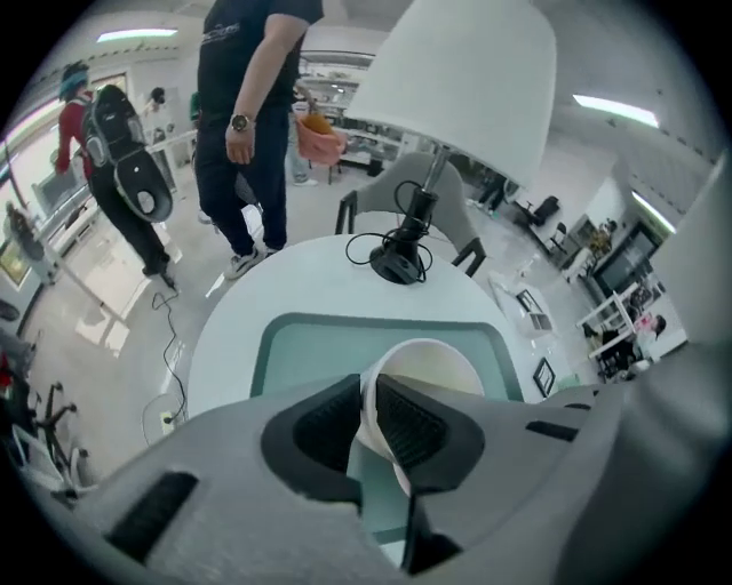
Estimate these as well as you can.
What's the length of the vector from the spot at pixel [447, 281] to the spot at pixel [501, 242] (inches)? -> 113.7 in
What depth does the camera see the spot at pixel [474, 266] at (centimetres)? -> 51.8 cm
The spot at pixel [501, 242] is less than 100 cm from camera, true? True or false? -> False
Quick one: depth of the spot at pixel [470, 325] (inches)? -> 9.6 in
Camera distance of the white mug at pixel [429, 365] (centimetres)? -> 13.1 cm
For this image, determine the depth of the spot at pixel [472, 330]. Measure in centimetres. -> 24.9 cm
